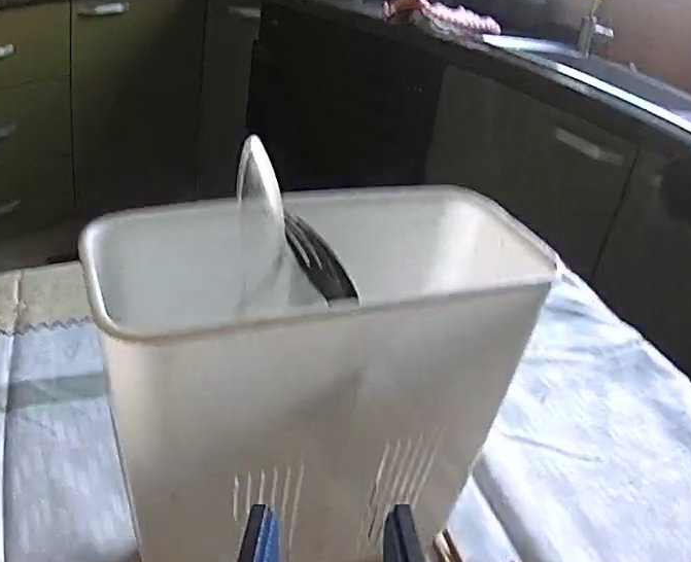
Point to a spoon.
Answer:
(260, 191)

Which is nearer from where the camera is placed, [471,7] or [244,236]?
[244,236]

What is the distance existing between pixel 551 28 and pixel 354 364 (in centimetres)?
150.1

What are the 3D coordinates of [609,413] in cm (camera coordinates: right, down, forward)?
(17.6, 8.4, 39.1)

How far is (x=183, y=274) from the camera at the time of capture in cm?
20.0

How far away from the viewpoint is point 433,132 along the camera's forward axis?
1.172 m

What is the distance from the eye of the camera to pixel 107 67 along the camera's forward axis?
5.163ft

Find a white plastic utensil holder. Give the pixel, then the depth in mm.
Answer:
(314, 397), 178 mm

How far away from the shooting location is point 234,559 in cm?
21.4

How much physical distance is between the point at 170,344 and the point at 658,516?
30.6 centimetres

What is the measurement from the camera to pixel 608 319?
48.4 cm

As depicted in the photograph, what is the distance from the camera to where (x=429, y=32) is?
1105 mm

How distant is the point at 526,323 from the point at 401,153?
1.086 meters

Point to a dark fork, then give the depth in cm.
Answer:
(319, 258), 20.8 cm

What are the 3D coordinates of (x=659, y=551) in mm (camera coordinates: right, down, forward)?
(176, 143, 296)

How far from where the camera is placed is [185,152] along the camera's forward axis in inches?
74.30

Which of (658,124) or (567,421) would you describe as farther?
(658,124)

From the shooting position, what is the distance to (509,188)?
3.517ft

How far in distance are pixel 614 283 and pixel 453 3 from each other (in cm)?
84.5

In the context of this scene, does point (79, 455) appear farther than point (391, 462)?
Yes
